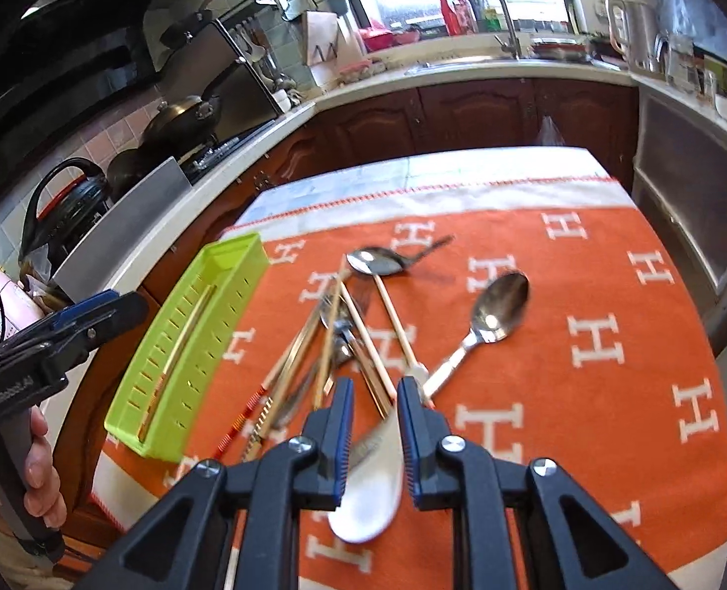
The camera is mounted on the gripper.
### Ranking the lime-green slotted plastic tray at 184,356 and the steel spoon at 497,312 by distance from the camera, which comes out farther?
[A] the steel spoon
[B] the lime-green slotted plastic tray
[B]

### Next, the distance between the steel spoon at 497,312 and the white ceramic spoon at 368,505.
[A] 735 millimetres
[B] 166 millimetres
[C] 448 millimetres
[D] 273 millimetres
[B]

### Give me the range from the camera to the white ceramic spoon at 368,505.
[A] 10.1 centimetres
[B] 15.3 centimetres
[B]

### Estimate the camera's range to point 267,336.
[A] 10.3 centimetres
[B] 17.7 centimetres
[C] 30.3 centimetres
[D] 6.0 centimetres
[C]

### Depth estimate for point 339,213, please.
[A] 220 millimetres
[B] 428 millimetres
[B]

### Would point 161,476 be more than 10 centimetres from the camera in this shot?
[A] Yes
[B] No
[A]

